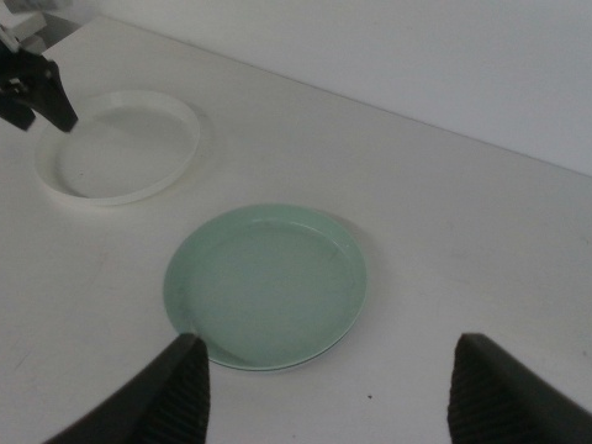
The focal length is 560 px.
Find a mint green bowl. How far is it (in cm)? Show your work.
Pixel: (265, 284)
Edges: (163, 287), (366, 287)
Size in pixels = 366 - 163 = 203 px
True size ≈ 18.4 cm
Depth = focal length × true size / size in pixels = 560 × 18.4 / 203 = 50.8 cm
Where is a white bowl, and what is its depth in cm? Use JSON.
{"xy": [125, 147], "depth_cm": 65.4}
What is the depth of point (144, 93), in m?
0.69
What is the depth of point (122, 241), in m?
0.57
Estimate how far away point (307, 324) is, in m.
0.49
